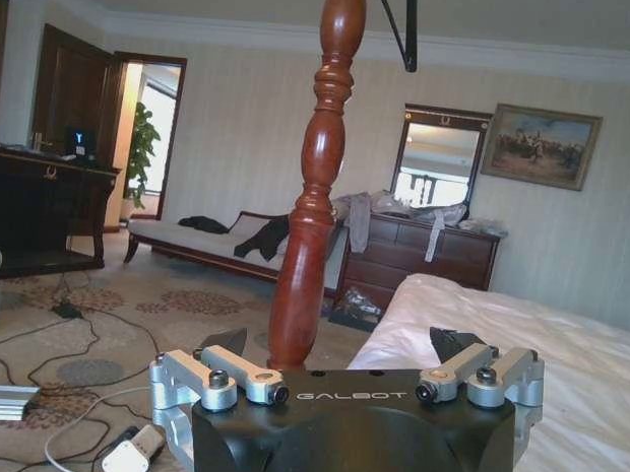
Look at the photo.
The distance between the lens and the spot at pixel 192,233 is 3.55 metres.
The distance between the lens and the spot at pixel 35,133 is 3.81 metres.
The distance between the lens and the spot at pixel 616,117 is 3.20 metres.
The distance between the lens and the spot at pixel 160,467 is 1.15 metres.
The distance between the lens and the spot at pixel 573,87 is 3.28 metres.
The distance between the lens and the spot at pixel 319,219 is 0.75 metres.
Measured point to point, the spot at pixel 616,117 and the spot at pixel 319,219 are 3.56 metres apart.
The scene depth at the spot at pixel 95,37 is 4.39 metres.
